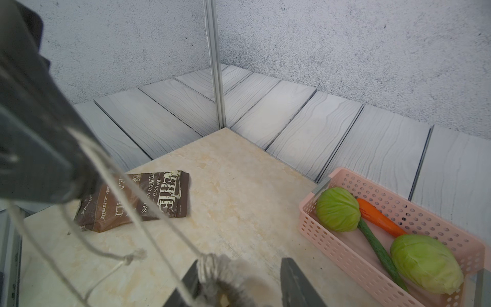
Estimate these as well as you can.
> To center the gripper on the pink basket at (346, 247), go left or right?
Right.
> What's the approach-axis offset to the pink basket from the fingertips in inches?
Approximately 6.2 inches.
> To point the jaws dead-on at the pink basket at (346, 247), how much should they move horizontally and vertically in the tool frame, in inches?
Right by 7.5 inches, down by 7.2 inches.
